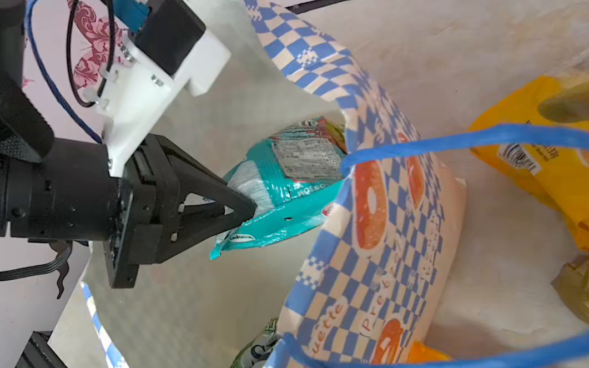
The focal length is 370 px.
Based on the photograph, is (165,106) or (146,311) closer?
(165,106)

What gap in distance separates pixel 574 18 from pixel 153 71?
1.494 feet

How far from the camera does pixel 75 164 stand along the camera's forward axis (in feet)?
0.61

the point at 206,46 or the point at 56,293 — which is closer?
the point at 206,46

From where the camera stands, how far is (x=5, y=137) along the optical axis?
15.7 centimetres

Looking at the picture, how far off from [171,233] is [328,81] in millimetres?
118

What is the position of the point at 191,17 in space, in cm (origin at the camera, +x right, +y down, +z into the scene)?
(-5.3, -7.8, 18.6)

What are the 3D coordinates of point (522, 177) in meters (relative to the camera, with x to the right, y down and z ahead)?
(0.176, -0.003, 0.349)

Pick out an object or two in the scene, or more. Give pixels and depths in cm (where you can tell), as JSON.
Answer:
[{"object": "teal snack packet", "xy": [280, 193], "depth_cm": 26.0}, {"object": "blue cord handle", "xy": [561, 353]}]

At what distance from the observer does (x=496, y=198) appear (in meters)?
0.40

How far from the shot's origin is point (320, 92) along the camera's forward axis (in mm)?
201

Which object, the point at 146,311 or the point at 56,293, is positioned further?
the point at 56,293

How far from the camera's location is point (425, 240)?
262mm

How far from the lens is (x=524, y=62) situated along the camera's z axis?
46.2 cm

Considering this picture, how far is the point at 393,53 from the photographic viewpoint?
1.824 ft

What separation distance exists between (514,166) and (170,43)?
0.950 feet

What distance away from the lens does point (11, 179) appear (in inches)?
6.49

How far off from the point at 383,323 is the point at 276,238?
0.270 ft
